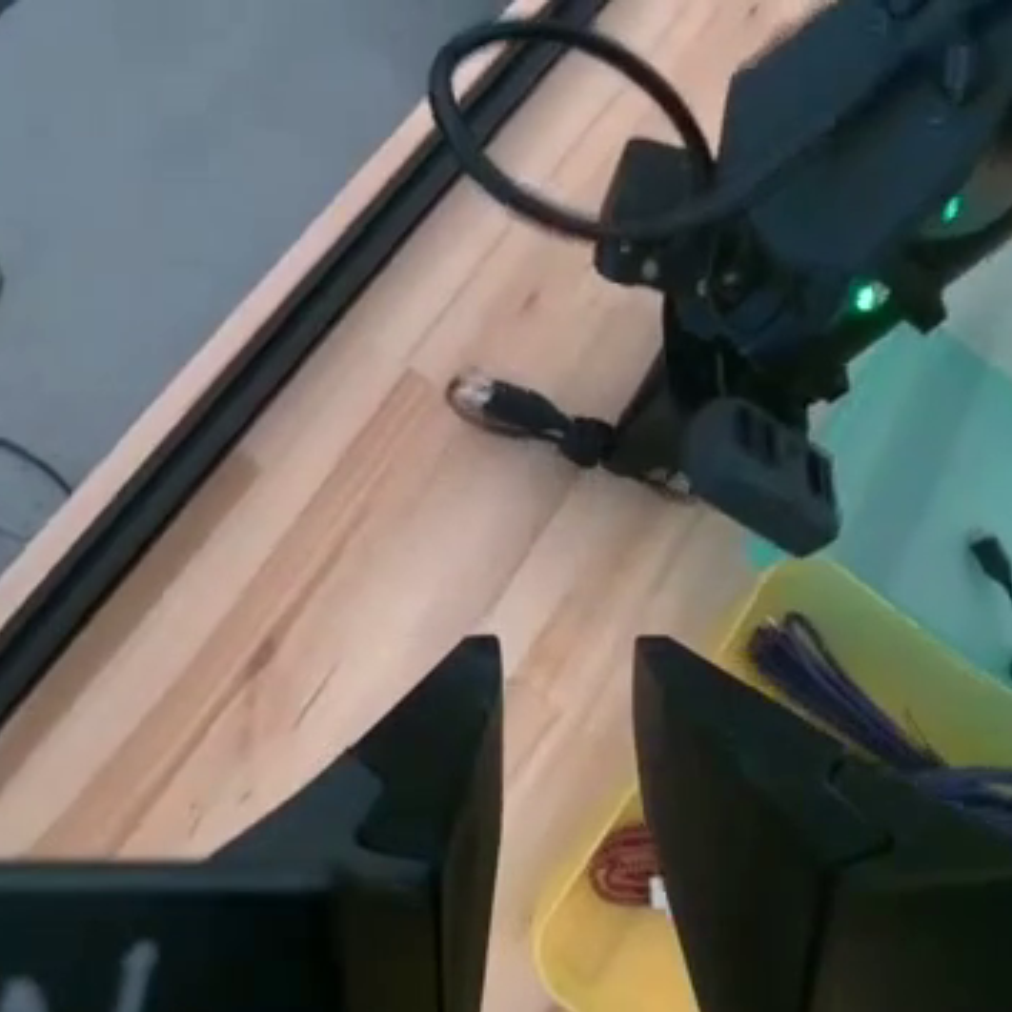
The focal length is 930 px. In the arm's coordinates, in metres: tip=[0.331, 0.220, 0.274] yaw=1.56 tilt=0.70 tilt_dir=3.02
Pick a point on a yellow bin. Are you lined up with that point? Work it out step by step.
Yellow bin: pixel (607, 947)
Where the gripper would land if lowered straight down: (457, 809)
Error right in the image: about 0.061 m
Error up in the image: about -0.052 m
Image right, in the arm's axes = (cos(yaw), sin(yaw)) = (cos(1.56), sin(1.56)) = (0.011, 1.000)
Image up, in the arm's axes = (-sin(yaw), cos(yaw)) = (-1.000, 0.011)
Move = error right * image right + error up * image up = 0.061 * (0.011, 1.000) + (-0.052) * (-1.000, 0.011) = (0.053, 0.060) m
Target = tip + move = (0.331, 0.220) + (0.053, 0.060) = (0.384, 0.280) m
Distance to move = sqrt(0.053^2 + 0.060^2) = 0.080 m
Lined up (within 0.02 m)? 0.080 >= 0.02, so no
